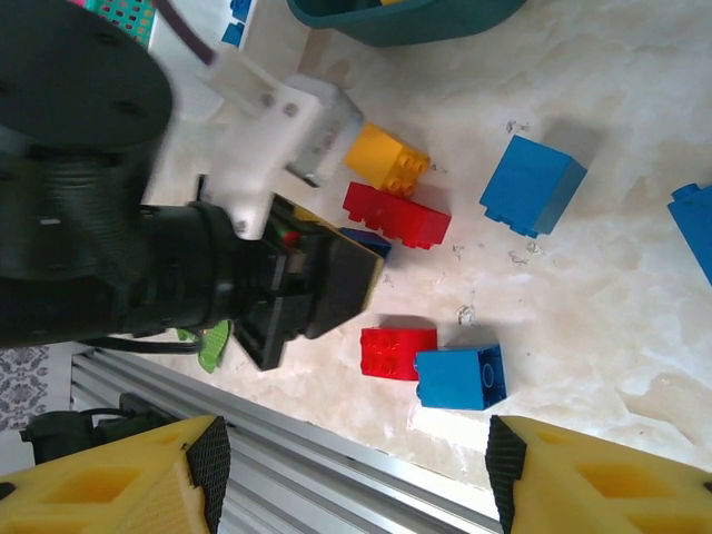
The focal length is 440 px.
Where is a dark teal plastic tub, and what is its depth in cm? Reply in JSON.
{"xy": [408, 21], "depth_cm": 24.2}
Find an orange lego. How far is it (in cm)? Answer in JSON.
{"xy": [392, 166], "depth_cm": 26.8}
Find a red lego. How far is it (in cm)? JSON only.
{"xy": [418, 225], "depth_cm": 25.5}
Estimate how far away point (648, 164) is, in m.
0.208
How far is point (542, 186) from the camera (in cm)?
21.0
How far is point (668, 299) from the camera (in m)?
0.202
